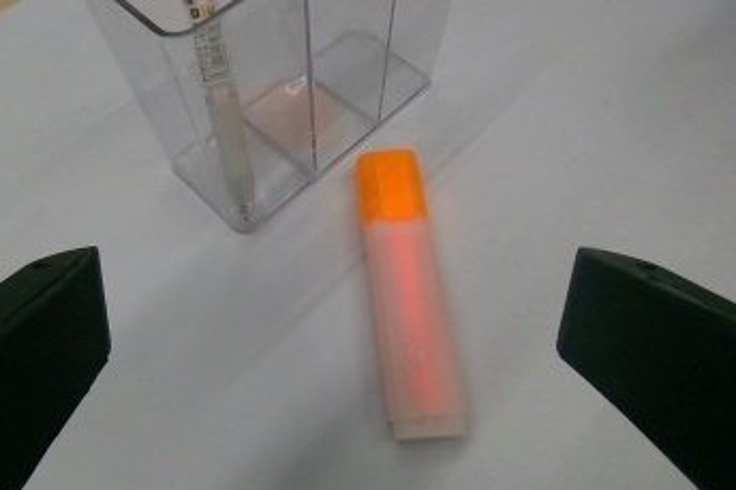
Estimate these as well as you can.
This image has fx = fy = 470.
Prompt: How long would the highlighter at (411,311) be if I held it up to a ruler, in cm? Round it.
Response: about 11 cm

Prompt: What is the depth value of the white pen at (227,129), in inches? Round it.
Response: about 6 in

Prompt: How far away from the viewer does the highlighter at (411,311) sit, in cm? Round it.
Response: about 17 cm

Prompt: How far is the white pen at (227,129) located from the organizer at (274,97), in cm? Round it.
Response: about 2 cm

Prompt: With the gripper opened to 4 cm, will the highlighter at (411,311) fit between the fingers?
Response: yep

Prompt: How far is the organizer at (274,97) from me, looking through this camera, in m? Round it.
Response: about 0.15 m

